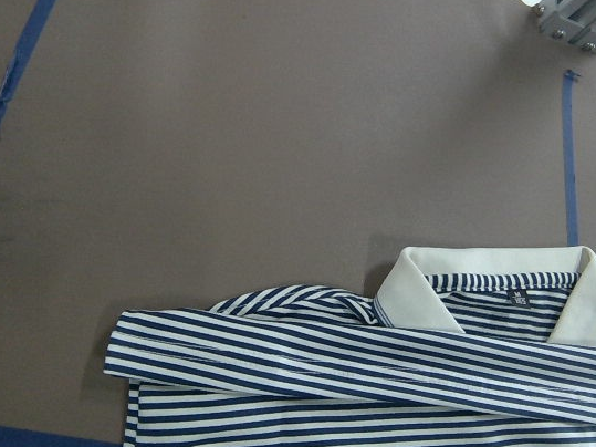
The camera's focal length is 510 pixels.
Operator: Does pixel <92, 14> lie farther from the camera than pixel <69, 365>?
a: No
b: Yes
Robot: b
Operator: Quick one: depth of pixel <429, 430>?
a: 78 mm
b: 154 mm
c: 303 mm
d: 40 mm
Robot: c
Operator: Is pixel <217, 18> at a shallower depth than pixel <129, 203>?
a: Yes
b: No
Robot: b
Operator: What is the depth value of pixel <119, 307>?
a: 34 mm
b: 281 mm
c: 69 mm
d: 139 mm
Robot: b
